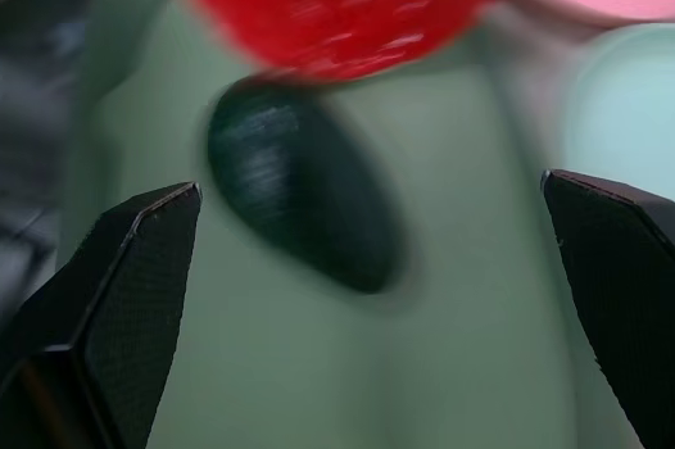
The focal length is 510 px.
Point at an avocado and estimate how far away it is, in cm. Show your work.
Position in the image: (304, 186)
Opposite edges: (235, 84), (366, 293)
Size in pixels = √((366 − 235)² + (293 − 84)²) = 247 px
True size ≈ 9.0 cm
Depth = focal length × true size ÷ size in pixels = 510 × 9.0 ÷ 247 = 18.6 cm
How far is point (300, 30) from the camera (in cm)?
20.9
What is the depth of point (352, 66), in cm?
23.0
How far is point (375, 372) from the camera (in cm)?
17.7
